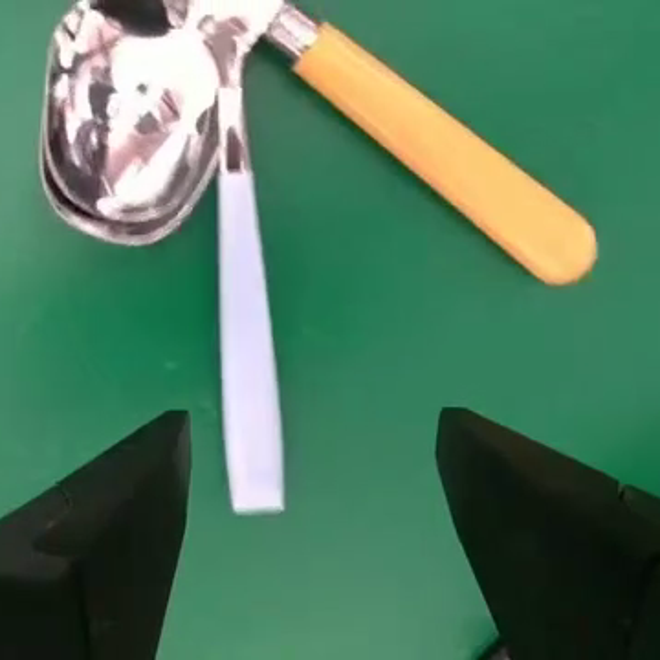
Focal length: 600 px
Q: Compared with the orange handled spoon at x=435, y=147, is the light blue handled spoon at x=237, y=349 on the right or the left in the picture?
A: Left.
Q: Approaching the orange handled spoon at x=435, y=147: gripper down or up in the image?
A: Up.
Q: In the picture, does the path from the orange handled spoon at x=435, y=147 to the light blue handled spoon at x=237, y=349 go down or up?
A: Down.
